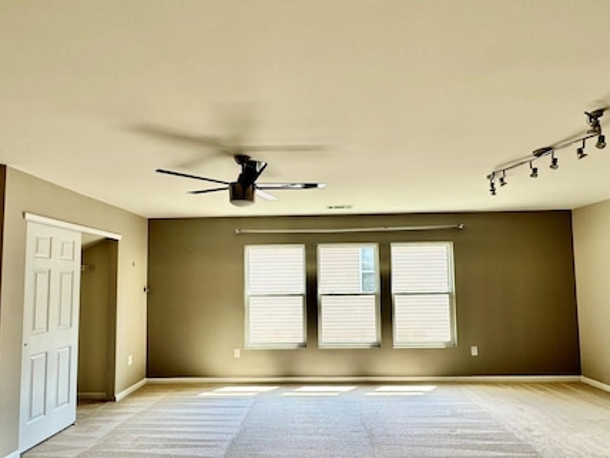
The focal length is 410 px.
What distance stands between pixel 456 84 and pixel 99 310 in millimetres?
4908

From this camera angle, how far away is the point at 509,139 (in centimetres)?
293

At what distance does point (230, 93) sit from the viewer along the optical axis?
218 cm

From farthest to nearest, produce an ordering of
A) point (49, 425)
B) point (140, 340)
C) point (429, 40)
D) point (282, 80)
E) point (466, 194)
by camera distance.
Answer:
point (140, 340) → point (466, 194) → point (49, 425) → point (282, 80) → point (429, 40)

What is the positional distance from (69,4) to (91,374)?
484 centimetres

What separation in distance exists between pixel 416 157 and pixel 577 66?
1458mm

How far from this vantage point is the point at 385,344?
584cm

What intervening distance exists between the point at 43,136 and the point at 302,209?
324 cm

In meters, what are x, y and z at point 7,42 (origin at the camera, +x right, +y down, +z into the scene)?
(-1.19, -0.74, 1.70)

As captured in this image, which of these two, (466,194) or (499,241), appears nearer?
(466,194)

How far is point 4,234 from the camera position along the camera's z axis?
332 cm

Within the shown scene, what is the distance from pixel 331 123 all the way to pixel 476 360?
182 inches

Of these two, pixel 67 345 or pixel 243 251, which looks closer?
pixel 67 345

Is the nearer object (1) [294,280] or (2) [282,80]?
(2) [282,80]

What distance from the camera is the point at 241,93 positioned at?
7.17 feet

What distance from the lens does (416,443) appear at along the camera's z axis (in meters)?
3.47

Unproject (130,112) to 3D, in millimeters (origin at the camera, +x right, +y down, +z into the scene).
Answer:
(-1003, -663, 2411)

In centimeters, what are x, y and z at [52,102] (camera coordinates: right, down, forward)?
(-136, -67, 226)

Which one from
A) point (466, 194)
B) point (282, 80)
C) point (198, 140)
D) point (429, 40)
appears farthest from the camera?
point (466, 194)

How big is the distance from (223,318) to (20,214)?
3.09 m

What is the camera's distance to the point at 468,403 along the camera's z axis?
4637 mm

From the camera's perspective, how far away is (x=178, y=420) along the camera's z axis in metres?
4.16

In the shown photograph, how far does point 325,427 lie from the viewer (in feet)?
12.8
